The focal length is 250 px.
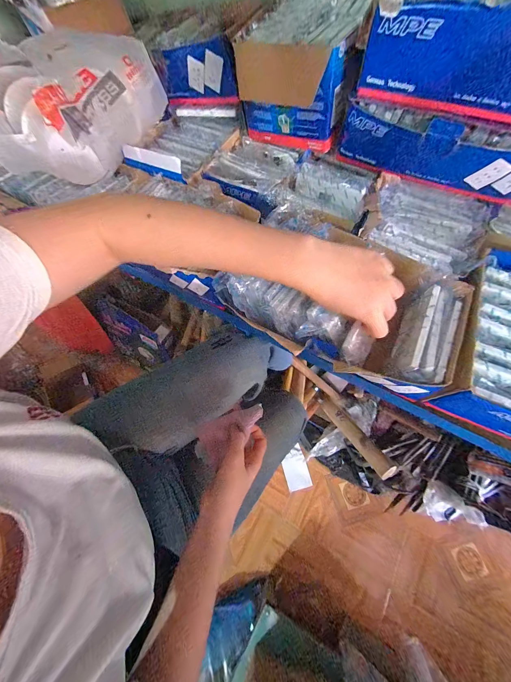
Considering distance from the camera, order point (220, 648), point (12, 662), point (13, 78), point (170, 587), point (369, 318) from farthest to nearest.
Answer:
point (220, 648) > point (13, 78) > point (170, 587) > point (369, 318) > point (12, 662)

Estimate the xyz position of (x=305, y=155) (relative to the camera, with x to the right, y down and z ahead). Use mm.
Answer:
(85, -315, 432)

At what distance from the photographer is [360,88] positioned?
0.351 meters

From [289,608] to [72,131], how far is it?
1.199m

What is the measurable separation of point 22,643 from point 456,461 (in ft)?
3.003

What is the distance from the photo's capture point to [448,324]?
1.027 feet

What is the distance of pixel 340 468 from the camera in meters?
0.875

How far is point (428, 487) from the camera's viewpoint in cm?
74.3

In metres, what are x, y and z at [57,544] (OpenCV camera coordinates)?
(-0.149, 0.154, 0.192)

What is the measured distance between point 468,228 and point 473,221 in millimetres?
16

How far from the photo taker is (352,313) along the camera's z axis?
10.98 inches

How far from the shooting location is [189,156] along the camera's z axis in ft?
1.534

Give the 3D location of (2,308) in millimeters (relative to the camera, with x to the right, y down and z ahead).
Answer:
(-192, -24, 193)

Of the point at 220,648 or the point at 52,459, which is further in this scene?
the point at 220,648

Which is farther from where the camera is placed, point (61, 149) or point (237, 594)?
point (237, 594)

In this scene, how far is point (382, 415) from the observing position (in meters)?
0.784

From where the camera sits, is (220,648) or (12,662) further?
(220,648)

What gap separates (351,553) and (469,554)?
1.249 feet

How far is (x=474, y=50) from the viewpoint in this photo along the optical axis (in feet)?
0.930

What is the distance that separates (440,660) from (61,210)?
52.25 inches

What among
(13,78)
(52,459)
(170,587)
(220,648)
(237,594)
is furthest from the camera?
(237,594)

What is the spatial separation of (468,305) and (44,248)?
47.2 centimetres

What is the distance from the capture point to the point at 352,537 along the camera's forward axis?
0.868 metres
